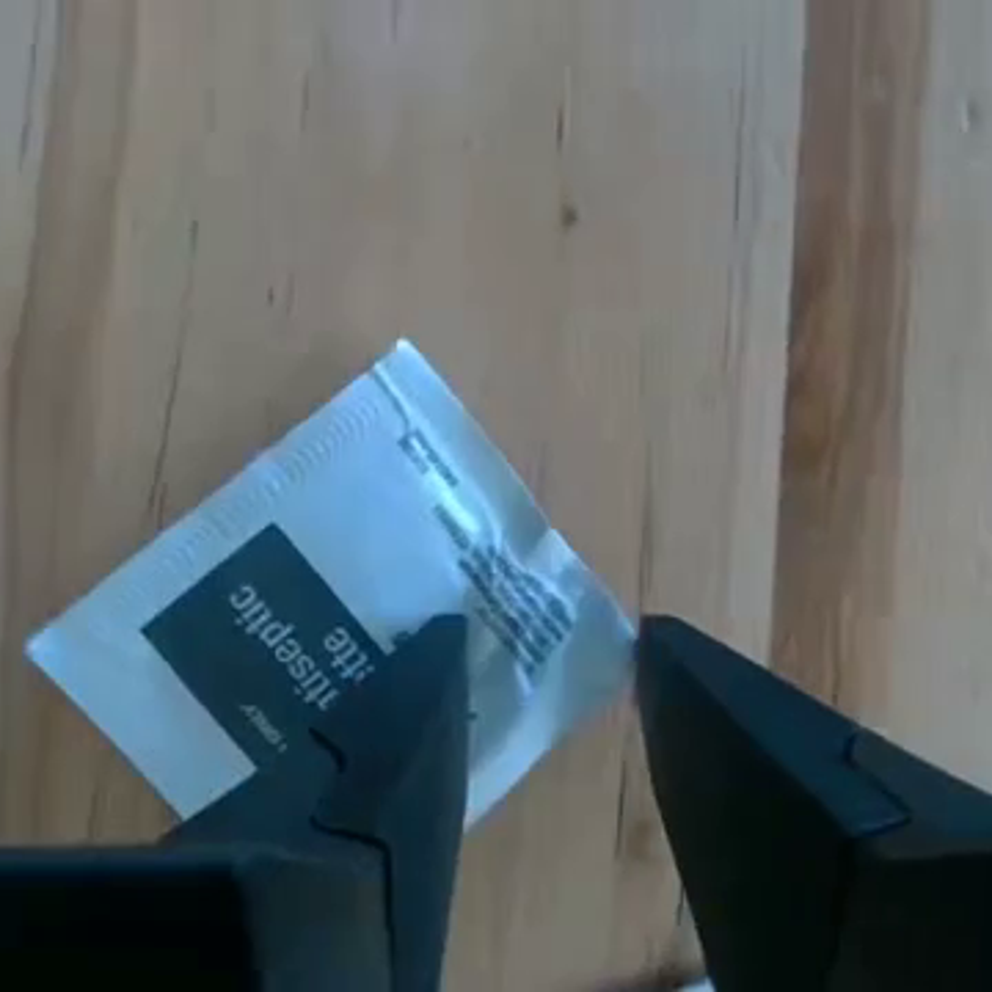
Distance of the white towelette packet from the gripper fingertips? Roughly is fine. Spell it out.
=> Three centimetres
